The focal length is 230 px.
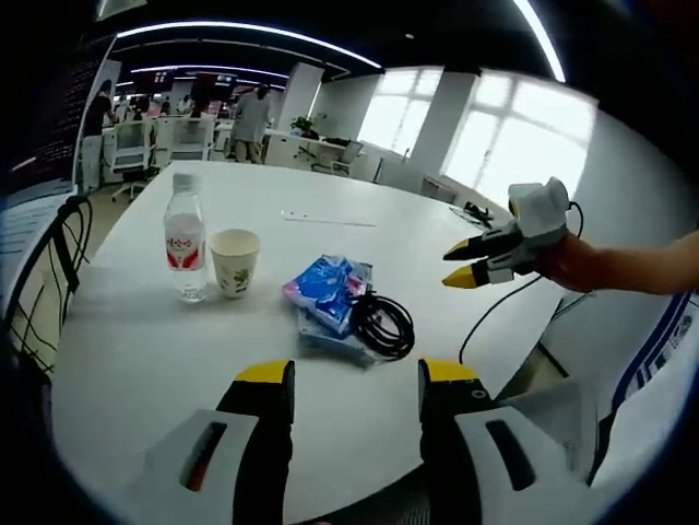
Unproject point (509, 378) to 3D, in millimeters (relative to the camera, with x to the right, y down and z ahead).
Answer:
(285, 221, 319)

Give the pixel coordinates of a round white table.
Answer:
(142, 350)

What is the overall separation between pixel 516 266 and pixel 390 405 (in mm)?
230

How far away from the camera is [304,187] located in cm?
83.3

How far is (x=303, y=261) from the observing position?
0.433 metres

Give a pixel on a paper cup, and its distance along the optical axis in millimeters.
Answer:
(234, 260), 259 millimeters

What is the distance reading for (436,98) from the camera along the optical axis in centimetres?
279.2

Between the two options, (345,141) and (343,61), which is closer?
(345,141)

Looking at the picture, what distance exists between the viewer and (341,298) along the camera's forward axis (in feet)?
1.131

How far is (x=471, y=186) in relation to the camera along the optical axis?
2.601m

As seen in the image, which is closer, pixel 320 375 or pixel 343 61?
pixel 320 375

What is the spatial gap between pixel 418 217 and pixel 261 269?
78.6cm

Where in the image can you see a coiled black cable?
[382, 324]

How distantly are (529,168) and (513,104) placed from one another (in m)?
0.907

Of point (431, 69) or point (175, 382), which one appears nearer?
point (175, 382)

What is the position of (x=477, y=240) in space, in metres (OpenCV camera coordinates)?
(0.181, -0.030, 0.310)

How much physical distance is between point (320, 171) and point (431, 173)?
5.621ft

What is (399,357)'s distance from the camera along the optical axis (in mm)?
310

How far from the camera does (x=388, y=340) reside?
1.028 ft

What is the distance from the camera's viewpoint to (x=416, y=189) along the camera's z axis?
6.632ft

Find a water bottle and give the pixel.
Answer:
[185,236]
